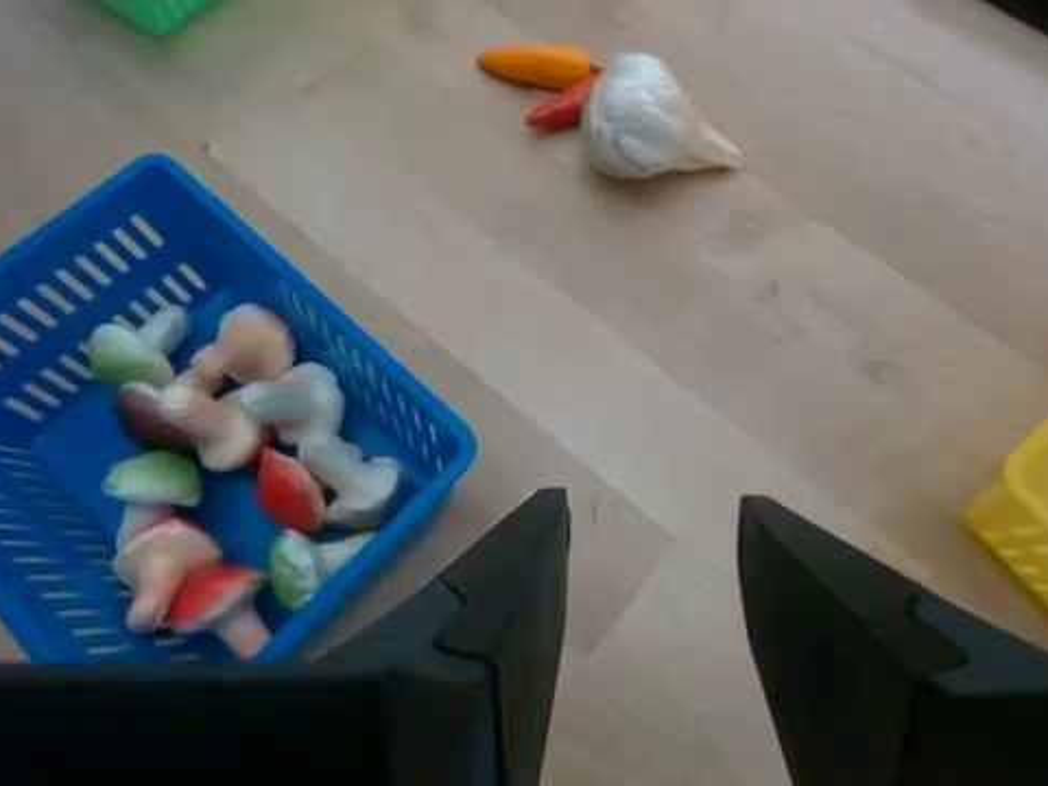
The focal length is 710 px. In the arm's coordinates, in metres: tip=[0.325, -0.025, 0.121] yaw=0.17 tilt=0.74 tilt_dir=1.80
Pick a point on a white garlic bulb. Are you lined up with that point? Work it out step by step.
White garlic bulb: at (649, 134)
Going straight down, the gripper lands at: (644, 605)
Gap right in the image ≈ 0.005 m
Gap up in the image ≈ 0.167 m
Image right, in the arm's axes = (cos(yaw), sin(yaw)) = (cos(0.17), sin(0.17)) = (0.986, 0.169)
Image up, in the arm's axes = (-sin(yaw), cos(yaw)) = (-0.169, 0.986)
Move = gap right · image right + gap up · image up = 0.005 · (0.986, 0.169) + 0.167 · (-0.169, 0.986) = (-0.023, 0.166) m
Goal = tip + move = (0.325, -0.025) + (-0.023, 0.166) = (0.302, 0.141) m
Length of the move = √((-0.023)² + 0.166²) = 0.168 m
Lined up (within 0.02 m)? 0.168 ≥ 0.02, so no
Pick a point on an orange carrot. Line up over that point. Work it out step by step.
Orange carrot: at (538, 66)
Going straight down, the gripper lands at: (644, 605)
Gap right in the image ≈ -0.041 m
Gap up in the image ≈ 0.222 m
Image right, in the arm's axes = (cos(yaw), sin(yaw)) = (cos(0.17), sin(0.17)) = (0.986, 0.169)
Image up, in the arm's axes = (-sin(yaw), cos(yaw)) = (-0.169, 0.986)
Move = gap right · image right + gap up · image up = -0.041 · (0.986, 0.169) + 0.222 · (-0.169, 0.986) = (-0.078, 0.212) m
Goal = tip + move = (0.325, -0.025) + (-0.078, 0.212) = (0.247, 0.187) m
Length of the move = √((-0.078)² + 0.212²) = 0.226 m
Lined up before moving (within 0.02 m)? 0.226 ≥ 0.02, so no
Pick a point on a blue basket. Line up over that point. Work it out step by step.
Blue basket: at (9, 437)
Going straight down, the gripper lands at: (644, 605)
Gap right in the image ≈ -0.212 m
Gap up in the image ≈ 0.051 m
Image right, in the arm's axes = (cos(yaw), sin(yaw)) = (cos(0.17), sin(0.17)) = (0.986, 0.169)
Image up, in the arm's axes = (-sin(yaw), cos(yaw)) = (-0.169, 0.986)
Move = gap right · image right + gap up · image up = -0.212 · (0.986, 0.169) + 0.051 · (-0.169, 0.986) = (-0.218, 0.014) m
Goal = tip + move = (0.325, -0.025) + (-0.218, 0.014) = (0.107, -0.011) m
Length of the move = √((-0.218)² + 0.014²) = 0.218 m
Lined up before moving (within 0.02 m)? 0.218 ≥ 0.02, so no
